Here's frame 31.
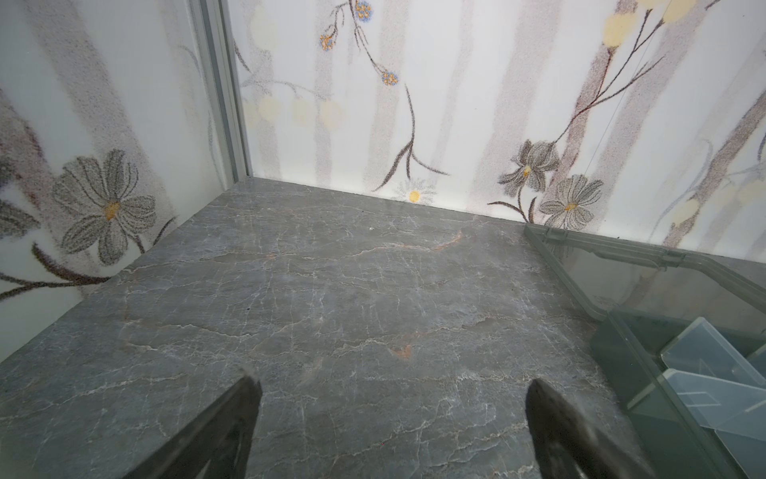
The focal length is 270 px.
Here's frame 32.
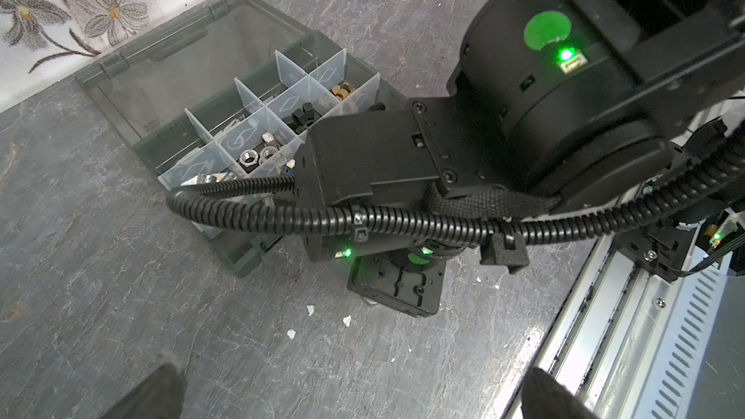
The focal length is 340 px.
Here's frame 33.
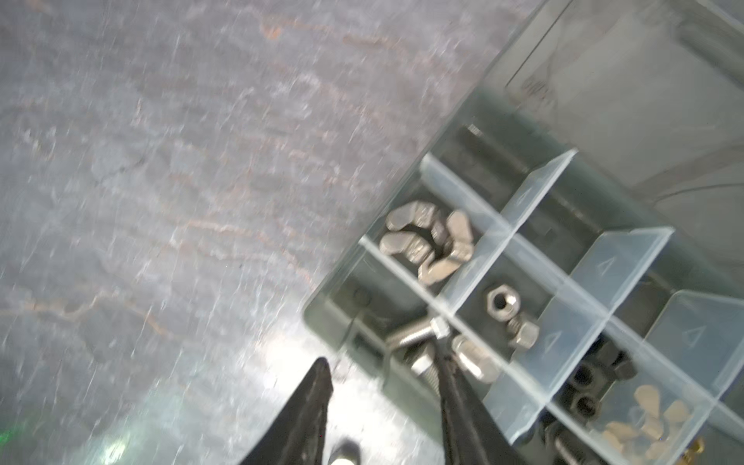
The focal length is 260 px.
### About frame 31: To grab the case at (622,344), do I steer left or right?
Right.

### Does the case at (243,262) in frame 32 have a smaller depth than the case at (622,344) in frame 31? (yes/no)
No.

